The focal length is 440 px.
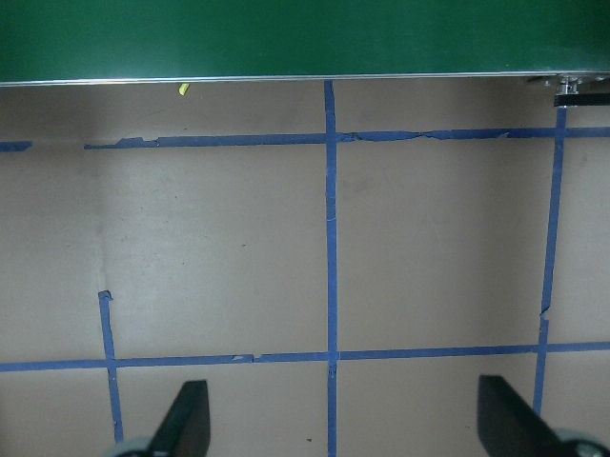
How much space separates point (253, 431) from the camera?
515 mm

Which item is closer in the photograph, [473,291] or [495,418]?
[495,418]

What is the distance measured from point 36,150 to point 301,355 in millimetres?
354

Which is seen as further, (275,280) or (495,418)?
(275,280)

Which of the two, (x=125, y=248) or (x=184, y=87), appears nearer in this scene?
(x=184, y=87)

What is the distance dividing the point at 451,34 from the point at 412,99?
88 millimetres

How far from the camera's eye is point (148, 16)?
1.183ft

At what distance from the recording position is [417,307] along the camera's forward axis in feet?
1.62

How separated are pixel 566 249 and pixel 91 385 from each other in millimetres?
553

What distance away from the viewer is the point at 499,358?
507 mm

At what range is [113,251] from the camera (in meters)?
0.47

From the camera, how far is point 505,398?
0.418 ft

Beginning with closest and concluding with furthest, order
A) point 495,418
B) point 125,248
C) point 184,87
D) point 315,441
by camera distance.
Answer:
point 495,418 → point 184,87 → point 125,248 → point 315,441

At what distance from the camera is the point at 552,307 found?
1.632 feet

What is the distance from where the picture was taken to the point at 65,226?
464 mm

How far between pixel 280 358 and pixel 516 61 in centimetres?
37.8

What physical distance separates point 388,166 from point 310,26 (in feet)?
0.54

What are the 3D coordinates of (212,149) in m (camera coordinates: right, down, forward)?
(-0.100, -0.080, 0.454)

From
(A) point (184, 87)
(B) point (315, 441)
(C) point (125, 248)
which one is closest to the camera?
(A) point (184, 87)

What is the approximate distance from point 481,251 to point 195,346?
33.3 cm

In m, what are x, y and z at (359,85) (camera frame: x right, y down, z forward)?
(0.052, -0.145, 0.447)

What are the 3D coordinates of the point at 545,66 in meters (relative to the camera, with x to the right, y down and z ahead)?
(0.202, -0.138, 0.376)

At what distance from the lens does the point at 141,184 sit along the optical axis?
0.46 metres
